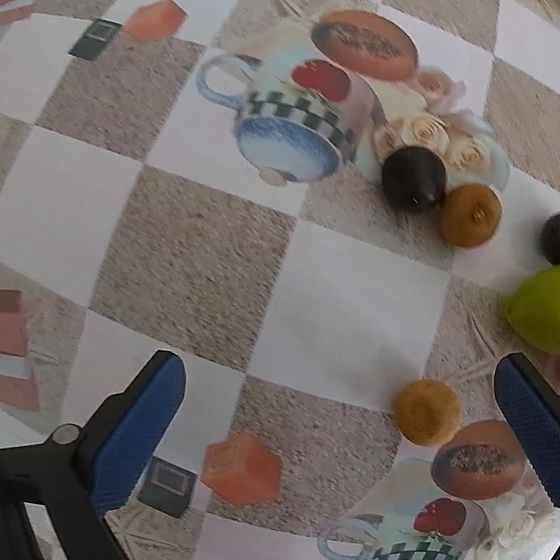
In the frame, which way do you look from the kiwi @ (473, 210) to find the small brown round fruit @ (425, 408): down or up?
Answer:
down
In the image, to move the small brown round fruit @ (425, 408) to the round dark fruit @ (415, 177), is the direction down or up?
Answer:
up
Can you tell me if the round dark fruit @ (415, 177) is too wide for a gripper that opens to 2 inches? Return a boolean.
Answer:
false
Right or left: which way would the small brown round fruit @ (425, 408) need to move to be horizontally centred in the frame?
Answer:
left
